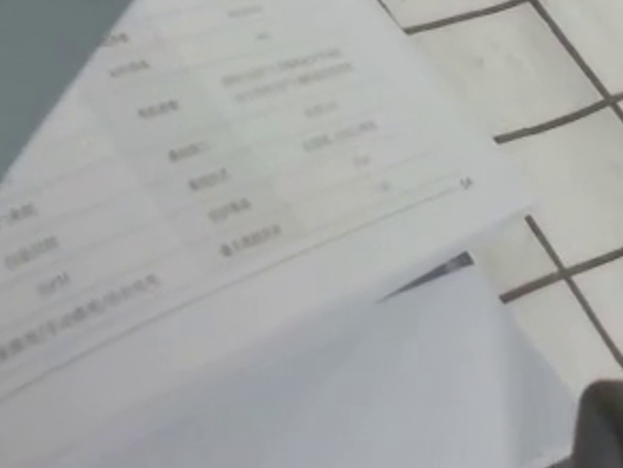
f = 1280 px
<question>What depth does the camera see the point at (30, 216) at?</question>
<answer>278 mm</answer>
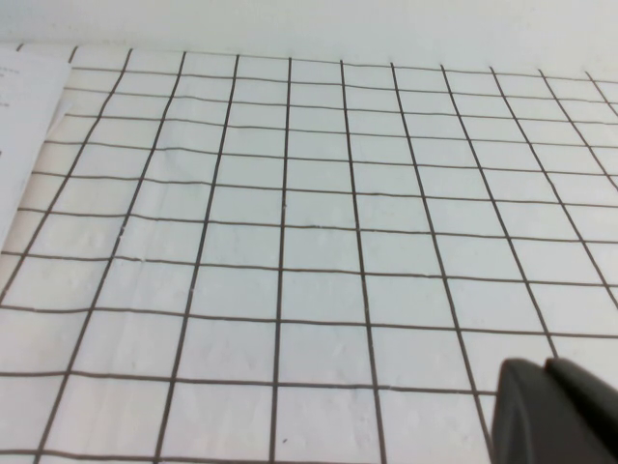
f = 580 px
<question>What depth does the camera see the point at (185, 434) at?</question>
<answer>260 mm</answer>
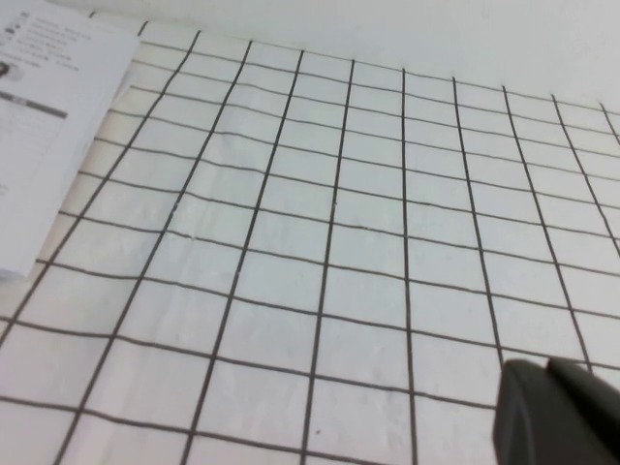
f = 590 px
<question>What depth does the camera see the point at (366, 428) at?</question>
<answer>269 mm</answer>
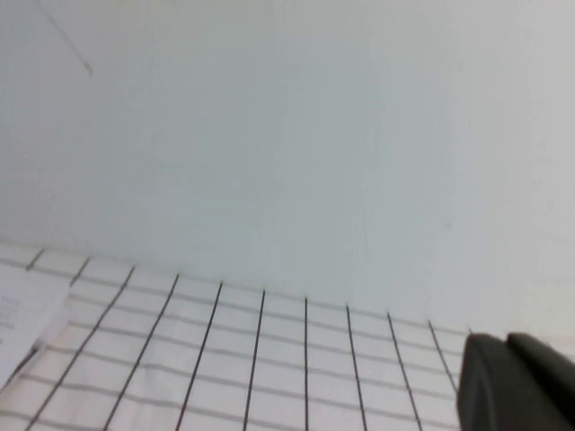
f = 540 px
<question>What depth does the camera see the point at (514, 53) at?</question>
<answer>495 mm</answer>
